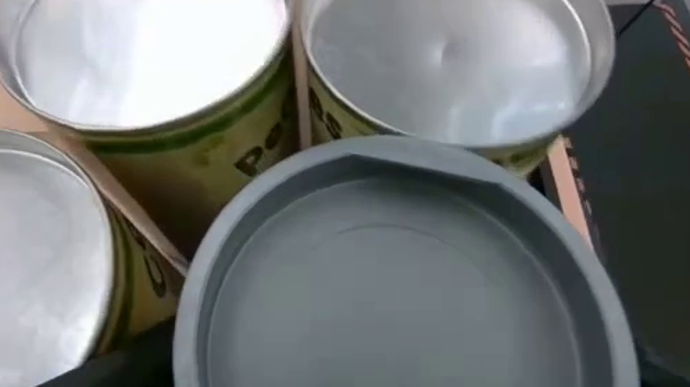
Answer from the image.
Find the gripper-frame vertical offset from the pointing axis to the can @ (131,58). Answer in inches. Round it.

2 inches up.

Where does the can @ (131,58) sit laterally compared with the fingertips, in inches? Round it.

2 inches to the left.

